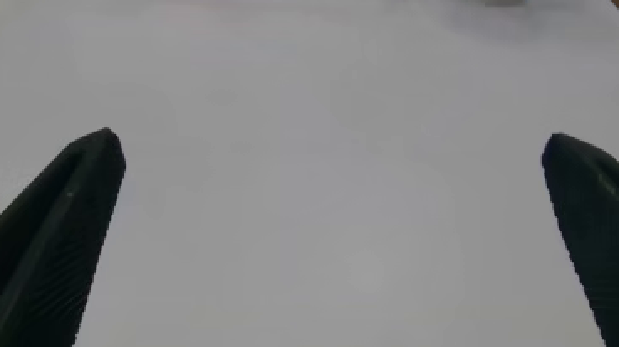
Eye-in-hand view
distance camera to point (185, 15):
44.6 centimetres
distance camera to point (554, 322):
26.2 centimetres
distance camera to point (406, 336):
25.1 centimetres
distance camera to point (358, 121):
36.1 centimetres
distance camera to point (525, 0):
50.2 centimetres
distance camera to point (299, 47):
42.1 centimetres
